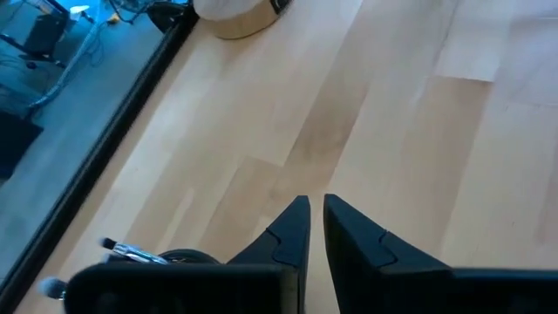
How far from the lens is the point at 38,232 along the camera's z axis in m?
0.34

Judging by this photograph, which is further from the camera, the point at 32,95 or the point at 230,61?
the point at 32,95

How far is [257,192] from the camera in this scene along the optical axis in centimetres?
27.2

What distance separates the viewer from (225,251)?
26.1cm

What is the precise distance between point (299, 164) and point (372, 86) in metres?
0.10

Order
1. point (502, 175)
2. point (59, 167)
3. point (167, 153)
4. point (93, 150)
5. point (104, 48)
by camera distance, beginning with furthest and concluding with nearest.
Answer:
point (104, 48)
point (59, 167)
point (93, 150)
point (167, 153)
point (502, 175)

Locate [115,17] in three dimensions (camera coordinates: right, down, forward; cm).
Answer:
(-162.6, -139.6, 273.9)

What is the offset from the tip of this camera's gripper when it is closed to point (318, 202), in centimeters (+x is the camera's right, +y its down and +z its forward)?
(2.2, 1.8, 13.5)

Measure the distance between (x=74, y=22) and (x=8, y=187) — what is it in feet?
5.84

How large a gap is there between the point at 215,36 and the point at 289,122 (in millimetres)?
201

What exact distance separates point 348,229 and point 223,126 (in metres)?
0.27

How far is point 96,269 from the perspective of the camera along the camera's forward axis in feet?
0.12

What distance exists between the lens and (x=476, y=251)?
0.19 meters

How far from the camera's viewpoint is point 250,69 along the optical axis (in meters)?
0.34

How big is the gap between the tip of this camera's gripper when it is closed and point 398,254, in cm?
5.0

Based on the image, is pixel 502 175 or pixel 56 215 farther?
pixel 56 215

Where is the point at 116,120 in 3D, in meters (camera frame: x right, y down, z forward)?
(-0.226, -0.053, 0.385)

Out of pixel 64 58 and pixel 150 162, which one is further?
pixel 64 58

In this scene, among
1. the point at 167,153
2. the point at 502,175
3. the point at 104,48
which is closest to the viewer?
the point at 502,175

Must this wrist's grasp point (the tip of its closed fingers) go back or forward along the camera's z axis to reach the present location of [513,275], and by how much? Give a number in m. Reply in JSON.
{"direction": "back", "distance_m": 0.076}

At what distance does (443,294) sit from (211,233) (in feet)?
0.86

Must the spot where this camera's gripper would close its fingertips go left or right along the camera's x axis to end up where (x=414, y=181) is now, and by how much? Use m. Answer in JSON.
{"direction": "right", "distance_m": 0.095}

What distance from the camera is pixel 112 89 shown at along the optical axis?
2248 millimetres

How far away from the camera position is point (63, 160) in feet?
6.97

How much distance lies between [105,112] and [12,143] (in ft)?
2.98

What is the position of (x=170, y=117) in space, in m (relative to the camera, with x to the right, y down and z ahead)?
(-0.144, -0.055, 0.364)

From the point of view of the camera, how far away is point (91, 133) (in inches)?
83.27
